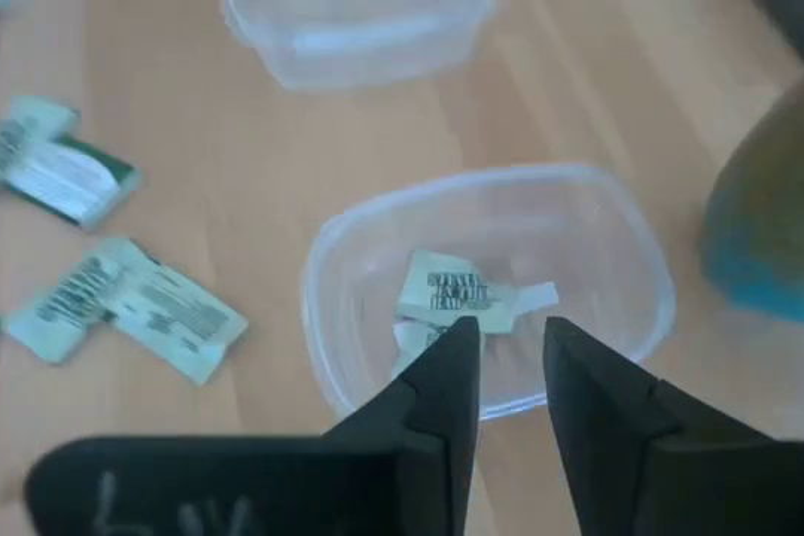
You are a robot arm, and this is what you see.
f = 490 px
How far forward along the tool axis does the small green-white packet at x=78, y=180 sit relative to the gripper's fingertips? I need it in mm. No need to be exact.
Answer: Approximately 152 millimeters.
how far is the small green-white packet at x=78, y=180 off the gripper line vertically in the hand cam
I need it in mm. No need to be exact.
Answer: Roughly 10 millimeters up.
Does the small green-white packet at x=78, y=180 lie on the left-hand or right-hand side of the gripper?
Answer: That's left.
